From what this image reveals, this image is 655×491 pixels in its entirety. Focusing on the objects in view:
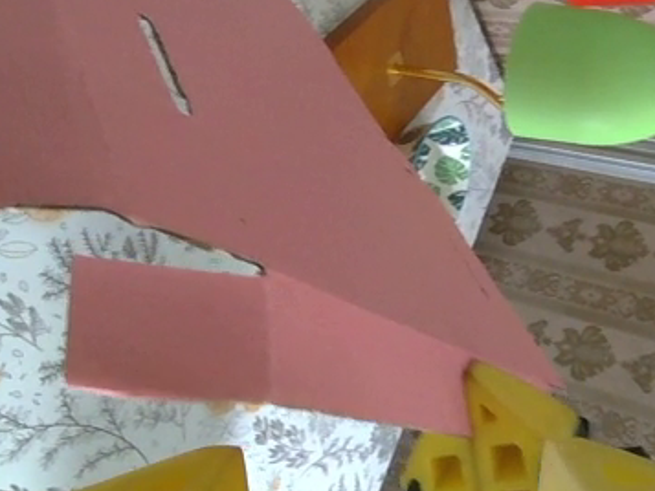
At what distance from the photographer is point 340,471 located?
2.400 ft

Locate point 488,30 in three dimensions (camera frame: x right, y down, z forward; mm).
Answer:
(182, -243, 786)

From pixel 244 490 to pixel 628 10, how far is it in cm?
69.1

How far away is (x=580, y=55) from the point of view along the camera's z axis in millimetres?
384

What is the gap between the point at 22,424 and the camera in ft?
1.332

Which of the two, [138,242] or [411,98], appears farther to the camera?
[411,98]

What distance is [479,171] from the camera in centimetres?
85.2

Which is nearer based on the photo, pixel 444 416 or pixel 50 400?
pixel 444 416

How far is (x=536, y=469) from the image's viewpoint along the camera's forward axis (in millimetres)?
198

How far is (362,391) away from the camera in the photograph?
6.33 inches

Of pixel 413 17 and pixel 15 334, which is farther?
pixel 413 17

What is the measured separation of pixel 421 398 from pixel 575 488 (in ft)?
0.367

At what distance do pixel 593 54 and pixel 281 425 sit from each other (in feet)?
1.308

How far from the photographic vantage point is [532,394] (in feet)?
0.716

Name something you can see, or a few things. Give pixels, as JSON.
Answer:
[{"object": "sheet", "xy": [156, 88]}]

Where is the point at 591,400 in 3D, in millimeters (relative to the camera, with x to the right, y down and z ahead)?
(302, 177, 802)

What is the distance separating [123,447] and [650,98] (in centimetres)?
38.5

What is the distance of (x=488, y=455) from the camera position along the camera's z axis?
0.207 m
